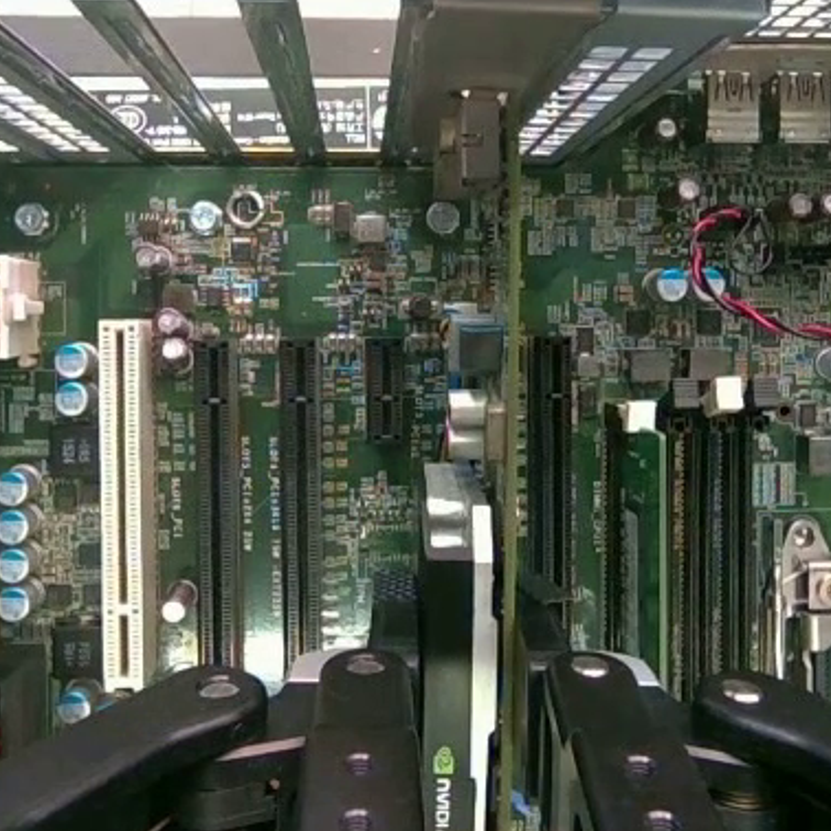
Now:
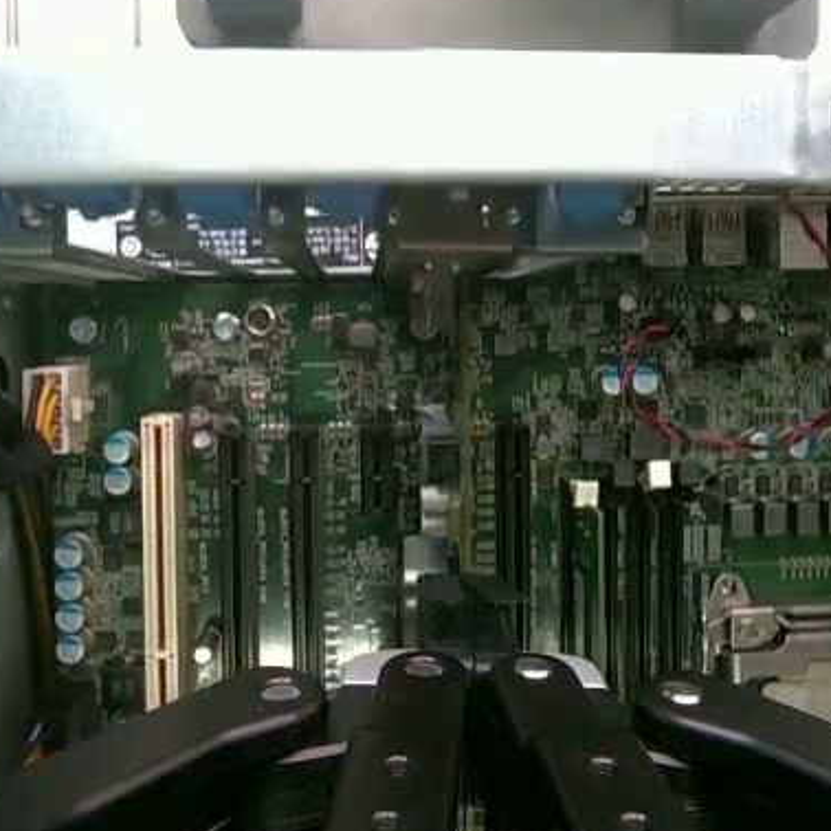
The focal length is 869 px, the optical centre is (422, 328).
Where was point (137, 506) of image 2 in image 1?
[95, 430]
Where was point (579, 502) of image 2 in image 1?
[632, 427]
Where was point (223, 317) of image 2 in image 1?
[201, 206]
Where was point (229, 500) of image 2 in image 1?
[207, 423]
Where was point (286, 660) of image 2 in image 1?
[273, 622]
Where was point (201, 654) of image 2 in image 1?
[172, 611]
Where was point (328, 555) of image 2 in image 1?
[327, 492]
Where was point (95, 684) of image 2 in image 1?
[45, 649]
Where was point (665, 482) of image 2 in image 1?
[735, 404]
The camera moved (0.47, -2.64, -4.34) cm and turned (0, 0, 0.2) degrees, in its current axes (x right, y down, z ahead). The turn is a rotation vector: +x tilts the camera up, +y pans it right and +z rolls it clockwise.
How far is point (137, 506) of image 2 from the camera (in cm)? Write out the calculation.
Same point in image 1: (95, 430)
Lens distortion: small
With the camera's turn undone = (95, 430) rotated by (0, 0, -0.2) degrees = (95, 431)
Shift in y = 431 − 506 = -75 px
Pixels from centre = 431 − 328 = 103 px
Depth = (focal length × move down − pixels from centre × move ahead) ÷ shift = (869 × (-2.64) − 103 × (-4.34)) ÷ (-75) = (-2294.16 − (-447.02)) ÷ (-75) = -1847.14 ÷ (-75) = 24.6 cm
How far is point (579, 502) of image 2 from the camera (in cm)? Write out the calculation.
Same point in image 1: (632, 427)
Lens distortion: small
With the camera's turn undone = (632, 427) rotated by (0, 0, -0.2) degrees = (632, 426)
Shift in y = 426 − 502 = -76 px
Pixels from centre = 426 − 328 = 98 px
Depth = (focal length × move down − pixels from centre × move ahead) ÷ shift = (869 × (-2.64) − 98 × (-4.34)) ÷ (-76) = (-2294.16 − (-425.32)) ÷ (-76) = -1868.84 ÷ (-76) = 24.6 cm
